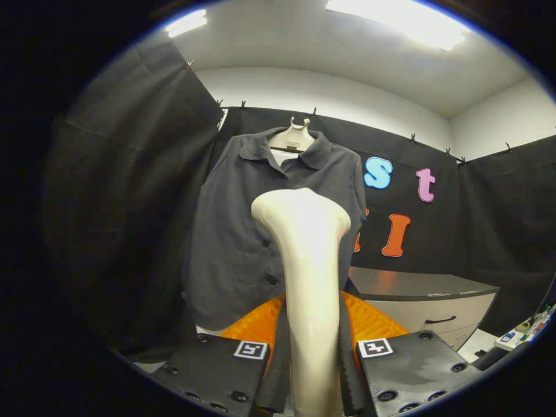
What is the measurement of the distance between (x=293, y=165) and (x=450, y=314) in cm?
68.7

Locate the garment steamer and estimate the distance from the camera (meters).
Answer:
[307,260], 0.116 meters

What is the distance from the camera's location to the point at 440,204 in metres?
1.04

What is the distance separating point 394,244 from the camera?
3.435 feet

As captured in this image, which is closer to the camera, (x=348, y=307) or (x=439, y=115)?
(x=348, y=307)

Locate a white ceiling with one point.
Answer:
[333, 58]

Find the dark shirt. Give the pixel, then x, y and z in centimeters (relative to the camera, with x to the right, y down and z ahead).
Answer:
(229, 231), at (-12.4, 6.6, 46.6)

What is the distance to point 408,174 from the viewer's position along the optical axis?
1.12 m

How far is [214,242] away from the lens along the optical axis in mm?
453

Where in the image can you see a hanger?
(296, 138)

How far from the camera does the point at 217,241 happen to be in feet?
1.49

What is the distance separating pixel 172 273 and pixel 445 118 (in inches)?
156.71

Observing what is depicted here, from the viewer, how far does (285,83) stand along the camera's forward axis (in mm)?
2094

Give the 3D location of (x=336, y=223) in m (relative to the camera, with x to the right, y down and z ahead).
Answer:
(0.045, 0.013, 0.142)

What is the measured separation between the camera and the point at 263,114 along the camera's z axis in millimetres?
1413

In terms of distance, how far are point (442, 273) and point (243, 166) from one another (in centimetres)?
153.1

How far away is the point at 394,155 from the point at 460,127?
1.98 m

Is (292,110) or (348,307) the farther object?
(292,110)

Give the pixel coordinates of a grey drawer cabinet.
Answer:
(432, 301)

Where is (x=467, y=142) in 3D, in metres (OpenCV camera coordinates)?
(2.423, -1.097, 1.406)

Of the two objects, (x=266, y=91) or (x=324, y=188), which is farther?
(x=266, y=91)

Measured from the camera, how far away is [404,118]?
72.76 inches
